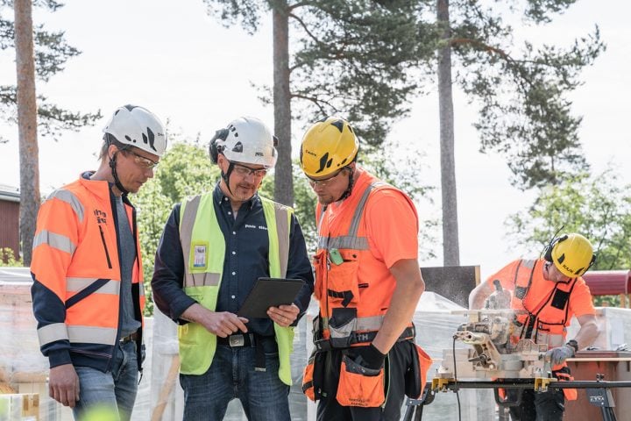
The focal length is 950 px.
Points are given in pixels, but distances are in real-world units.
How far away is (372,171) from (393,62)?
21025 millimetres

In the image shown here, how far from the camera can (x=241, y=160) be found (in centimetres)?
488

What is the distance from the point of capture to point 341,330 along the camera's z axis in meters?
4.74

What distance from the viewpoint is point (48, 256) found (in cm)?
438

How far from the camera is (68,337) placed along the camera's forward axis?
4414 millimetres

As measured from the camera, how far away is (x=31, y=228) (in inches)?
728

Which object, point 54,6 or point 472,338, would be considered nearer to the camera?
point 472,338

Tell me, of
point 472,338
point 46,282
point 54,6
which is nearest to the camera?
point 46,282

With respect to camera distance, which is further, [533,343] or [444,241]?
[444,241]

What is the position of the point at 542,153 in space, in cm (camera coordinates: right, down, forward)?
(619, -154, 2591)

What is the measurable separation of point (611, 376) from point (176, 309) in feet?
16.5

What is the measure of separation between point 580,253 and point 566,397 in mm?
1192

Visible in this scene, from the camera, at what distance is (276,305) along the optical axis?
4.73 metres

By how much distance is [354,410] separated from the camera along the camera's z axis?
468 centimetres

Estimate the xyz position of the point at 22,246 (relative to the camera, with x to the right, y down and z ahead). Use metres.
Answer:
(-5.63, 0.68, 18.27)

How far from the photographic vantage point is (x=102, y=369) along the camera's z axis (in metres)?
4.46

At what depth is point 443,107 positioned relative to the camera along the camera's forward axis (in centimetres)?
2380

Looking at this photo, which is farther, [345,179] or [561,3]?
[561,3]

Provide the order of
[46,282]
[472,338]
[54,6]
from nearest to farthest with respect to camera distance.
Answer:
[46,282]
[472,338]
[54,6]

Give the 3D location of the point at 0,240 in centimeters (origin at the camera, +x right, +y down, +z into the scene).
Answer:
(-1253, 120, 3784)

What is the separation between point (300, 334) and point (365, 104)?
13.3m

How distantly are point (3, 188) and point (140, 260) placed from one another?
3414cm

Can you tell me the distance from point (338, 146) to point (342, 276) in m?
0.65
